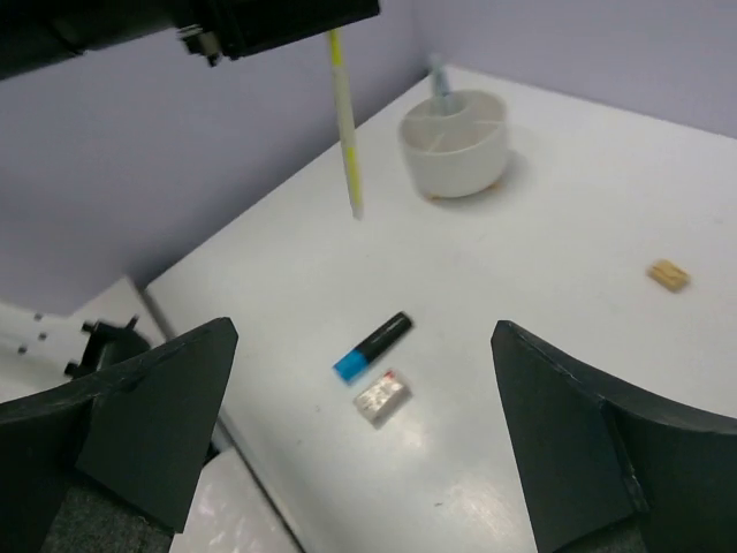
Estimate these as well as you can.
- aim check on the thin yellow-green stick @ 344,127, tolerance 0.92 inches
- No
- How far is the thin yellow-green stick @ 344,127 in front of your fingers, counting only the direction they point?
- 17.2 centimetres
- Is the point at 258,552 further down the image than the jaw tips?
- Yes
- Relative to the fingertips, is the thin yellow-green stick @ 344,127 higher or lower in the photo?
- Higher
